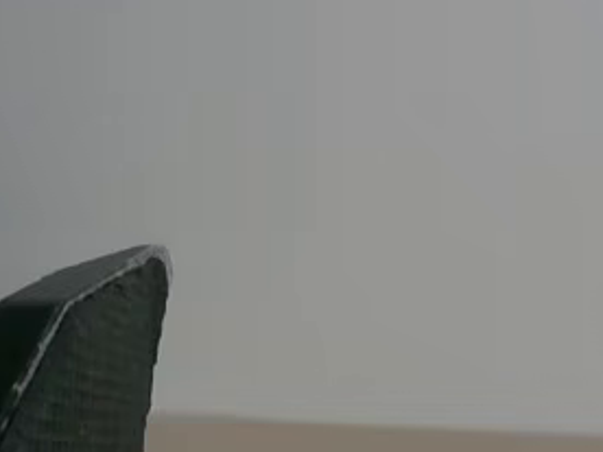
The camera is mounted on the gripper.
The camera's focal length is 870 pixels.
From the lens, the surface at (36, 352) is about 7 cm away.
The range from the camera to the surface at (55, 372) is 7 cm.
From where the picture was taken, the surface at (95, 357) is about 8 cm away.
